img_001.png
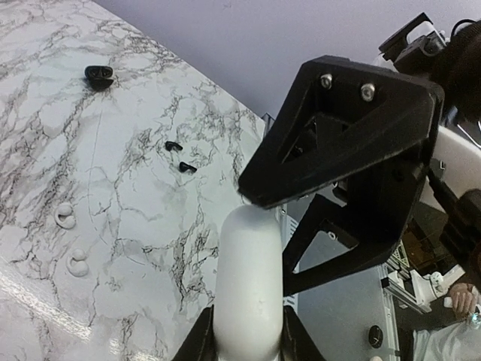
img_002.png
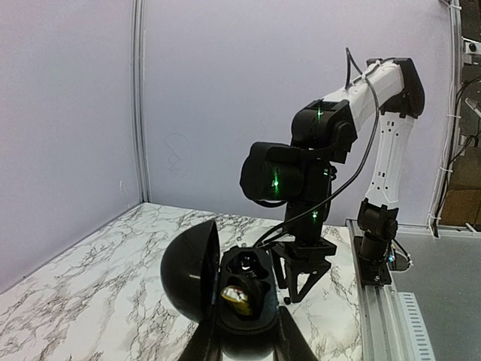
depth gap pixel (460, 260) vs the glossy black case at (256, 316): 0.405 m
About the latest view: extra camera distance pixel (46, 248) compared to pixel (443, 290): 0.113 m
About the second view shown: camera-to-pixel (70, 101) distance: 0.560 m
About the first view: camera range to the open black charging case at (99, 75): 0.341 m
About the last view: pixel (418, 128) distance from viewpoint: 0.595 m
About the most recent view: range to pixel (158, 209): 0.820 m
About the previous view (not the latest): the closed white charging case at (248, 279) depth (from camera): 0.079 m
